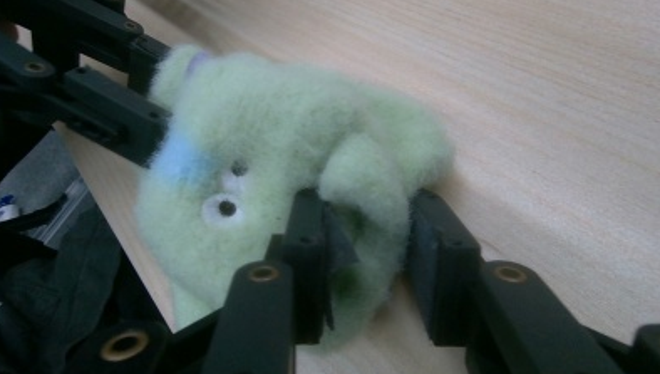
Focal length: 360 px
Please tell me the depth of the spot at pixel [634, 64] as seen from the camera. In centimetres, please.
10
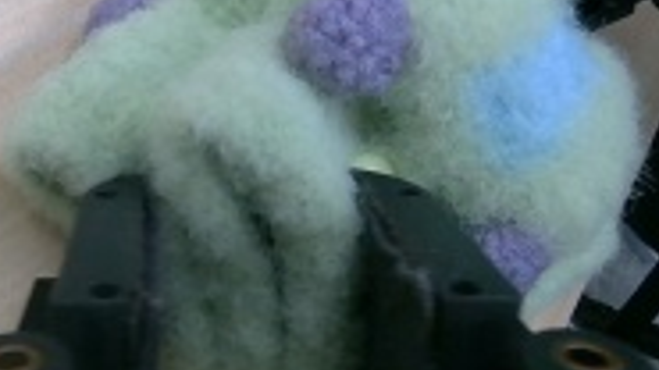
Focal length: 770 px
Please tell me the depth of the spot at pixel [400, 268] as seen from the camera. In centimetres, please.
8
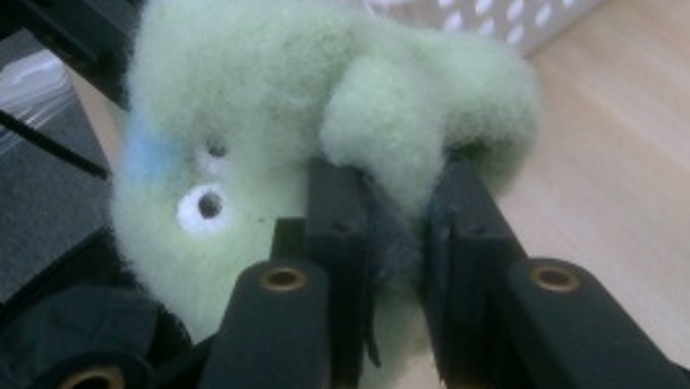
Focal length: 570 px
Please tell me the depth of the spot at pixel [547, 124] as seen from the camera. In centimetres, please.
23
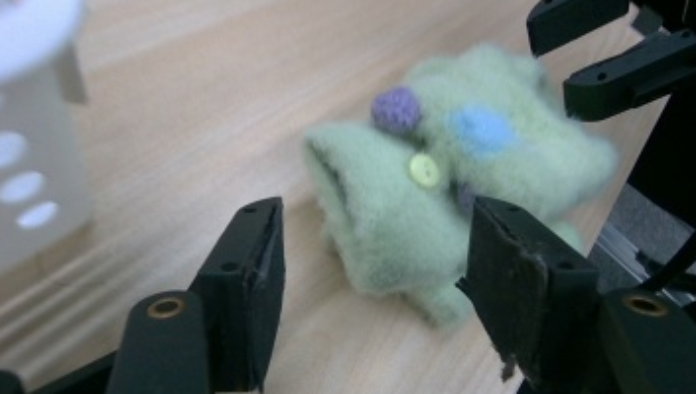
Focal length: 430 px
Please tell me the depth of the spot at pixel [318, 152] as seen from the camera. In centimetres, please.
14
